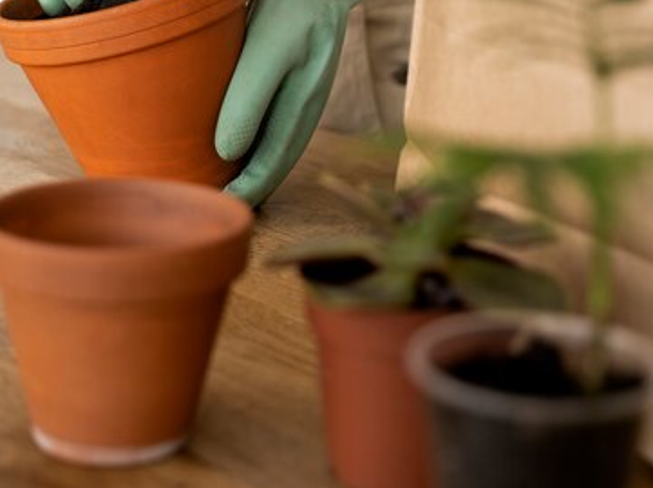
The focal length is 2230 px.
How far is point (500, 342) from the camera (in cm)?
82.5
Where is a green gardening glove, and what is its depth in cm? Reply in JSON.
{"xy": [317, 4], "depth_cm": 124.3}
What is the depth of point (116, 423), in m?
0.923
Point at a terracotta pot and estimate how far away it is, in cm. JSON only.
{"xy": [113, 306], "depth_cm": 89.4}
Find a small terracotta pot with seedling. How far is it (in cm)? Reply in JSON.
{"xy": [120, 49], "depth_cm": 114.6}
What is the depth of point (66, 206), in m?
0.948
